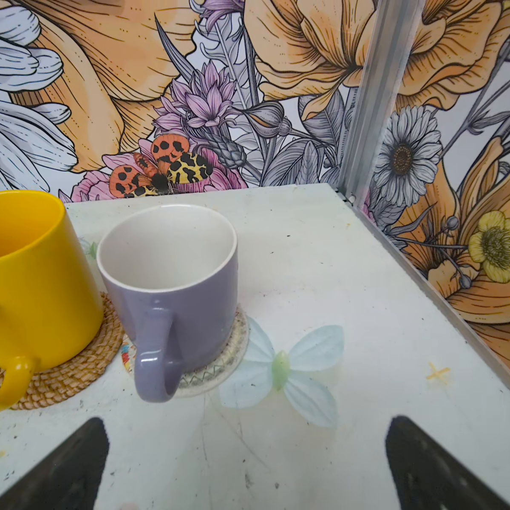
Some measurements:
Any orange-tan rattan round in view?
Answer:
yes
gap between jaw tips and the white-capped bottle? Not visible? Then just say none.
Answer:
none
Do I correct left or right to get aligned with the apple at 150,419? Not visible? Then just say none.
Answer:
none
